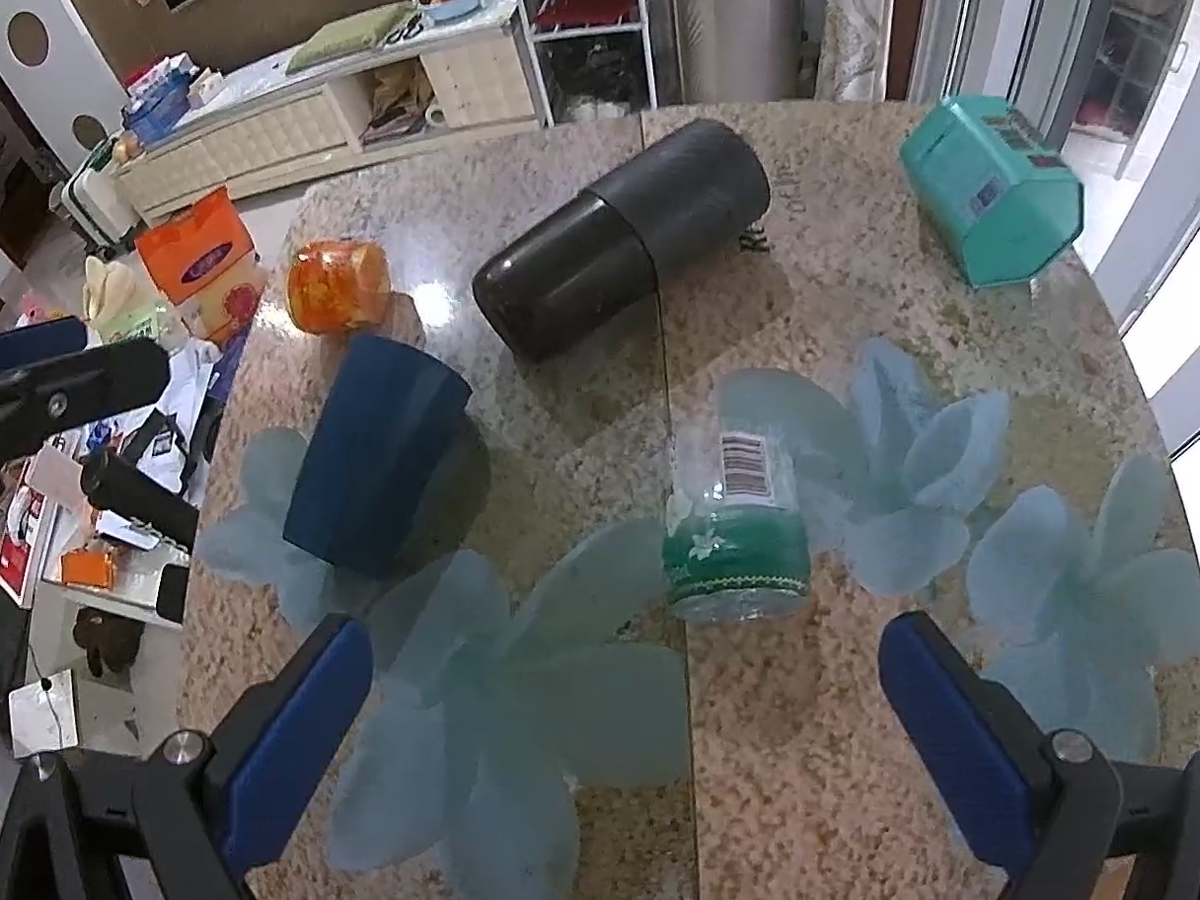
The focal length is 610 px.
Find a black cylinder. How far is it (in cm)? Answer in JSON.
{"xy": [685, 195], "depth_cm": 31.9}
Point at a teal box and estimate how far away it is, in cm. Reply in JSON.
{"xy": [1004, 199], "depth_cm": 27.3}
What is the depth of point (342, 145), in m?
1.61
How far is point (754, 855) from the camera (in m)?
0.23
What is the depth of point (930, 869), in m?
0.21
